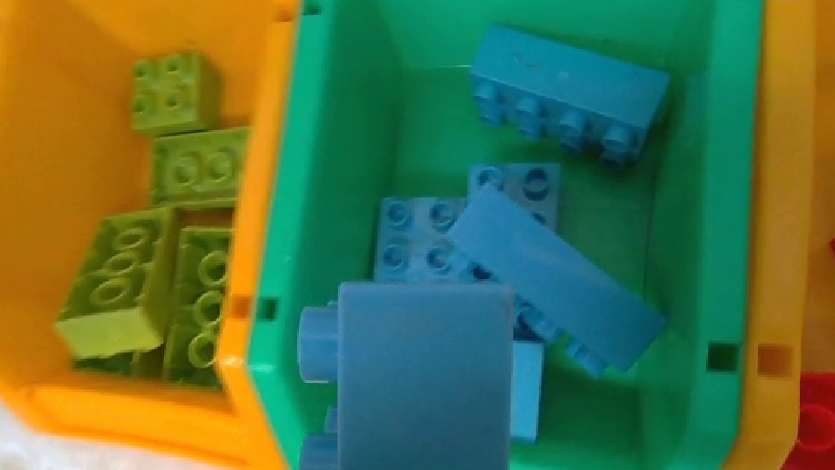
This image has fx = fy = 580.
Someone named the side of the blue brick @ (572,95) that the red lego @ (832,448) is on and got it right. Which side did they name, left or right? right
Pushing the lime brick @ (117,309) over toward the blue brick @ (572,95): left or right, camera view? right
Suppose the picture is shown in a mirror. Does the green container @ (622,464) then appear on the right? no
